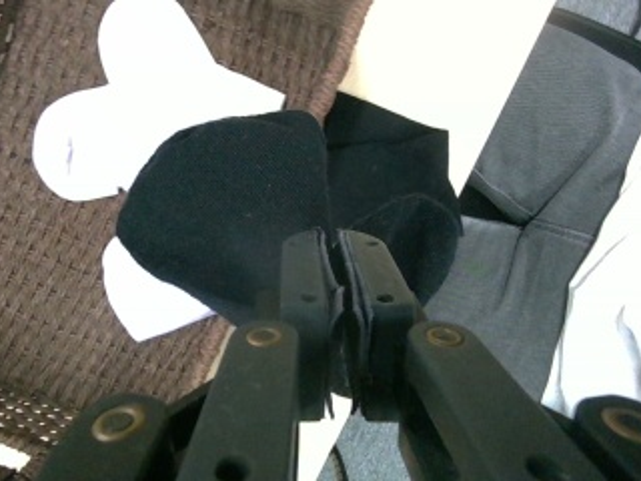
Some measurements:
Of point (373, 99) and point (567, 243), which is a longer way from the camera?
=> point (567, 243)
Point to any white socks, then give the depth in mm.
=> (155, 111), 327 mm
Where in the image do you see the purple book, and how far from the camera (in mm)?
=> I'd need a view that shows the purple book, and this one doesn't.
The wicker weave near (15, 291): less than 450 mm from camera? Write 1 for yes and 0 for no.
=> 1
